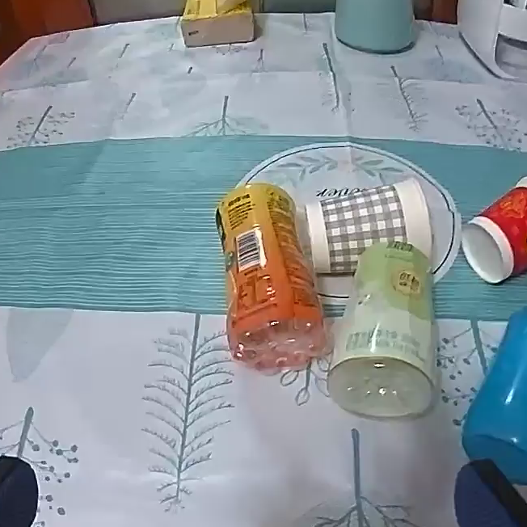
If this photo were rotated 90 degrees clockwise, would the pale green bottle at [386, 336] be above or below the red paper cup at [520, 231]?
above
Which way in the image would the orange bottle at [269, 284] need to slide to cover the red paper cup at [520, 231], right or left?
right
